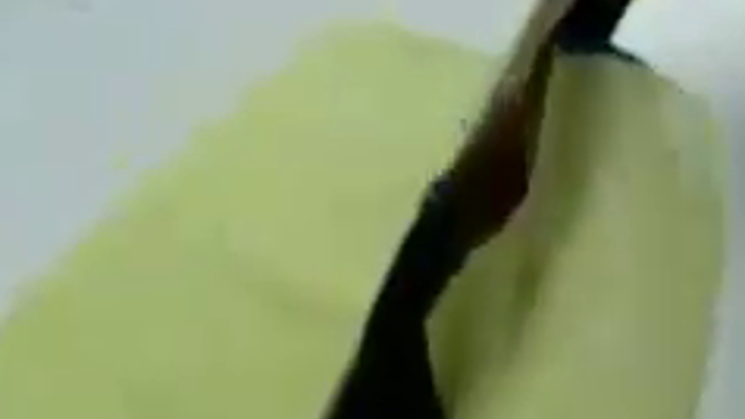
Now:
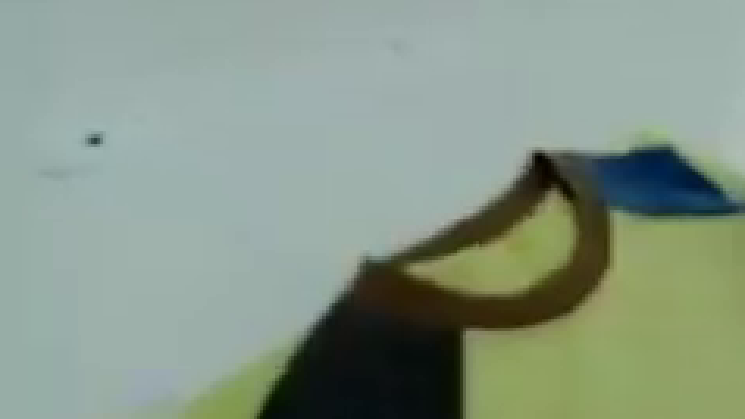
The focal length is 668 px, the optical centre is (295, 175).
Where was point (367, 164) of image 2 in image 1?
[65, 115]
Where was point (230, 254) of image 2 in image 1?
out of view
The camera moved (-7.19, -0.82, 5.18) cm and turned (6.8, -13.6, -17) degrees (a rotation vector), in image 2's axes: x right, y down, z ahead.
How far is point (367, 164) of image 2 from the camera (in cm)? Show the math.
Match in image 1: (65, 115)
Lens distortion: too large to triangulate
Depth by eye ≈ 34.2 cm
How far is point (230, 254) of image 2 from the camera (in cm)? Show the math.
Match in image 1: out of view, so can't triangulate
Depth by eye ≈ 27.6 cm
